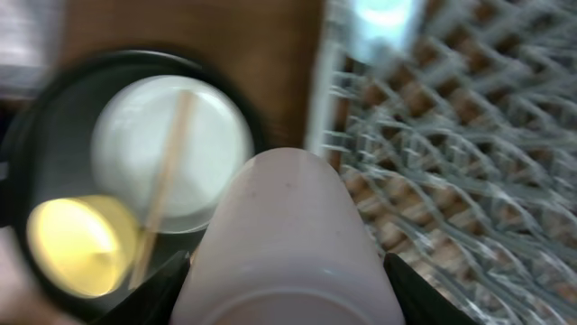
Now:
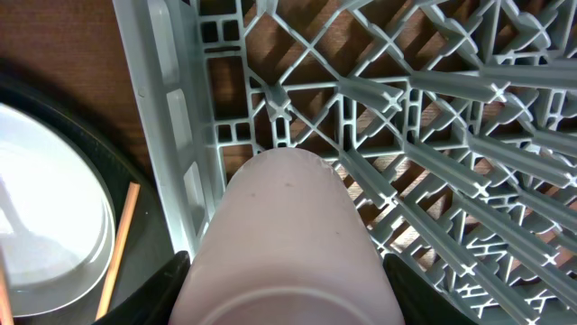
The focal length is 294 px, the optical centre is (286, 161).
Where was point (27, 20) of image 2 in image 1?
[243, 59]
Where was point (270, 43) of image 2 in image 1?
[371, 96]
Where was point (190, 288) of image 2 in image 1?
on the gripper
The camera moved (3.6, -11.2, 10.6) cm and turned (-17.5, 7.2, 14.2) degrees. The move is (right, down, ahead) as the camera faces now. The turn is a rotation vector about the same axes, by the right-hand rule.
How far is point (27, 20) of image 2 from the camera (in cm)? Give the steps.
Same point in image 1: (243, 59)
Lens distortion: small
With the camera's turn undone = (243, 59) rotated by (17.5, -7.2, -14.2) degrees = (152, -40)
Disparity in x = 152 - 27 = 125 px
Pixels from centre = 152 - 286 = -134 px
Depth = (focal length * move right - pixels from centre * move ahead) / disparity = (294 * 3.6 - (-134) * 10.6) / 125 = (1058.4 - (-1420.4)) / 125 = 2478.8 / 125 = 19.8 cm
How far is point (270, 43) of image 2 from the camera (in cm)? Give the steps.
Same point in image 1: (371, 96)
Lens distortion: small
With the camera's turn undone = (371, 96) rotated by (17.5, -7.2, -14.2) degrees = (309, -22)
Disparity in y = -22 - 43 = -65 px
Pixels from centre = -22 - 161 = -183 px
Depth = (focal length * move down - pixels from centre * move ahead) / disparity = (294 * (-11.2) - (-183) * 10.6) / (-65) = (-3292.8 - (-1939.8)) / (-65) = -1353 / (-65) = 20.8 cm
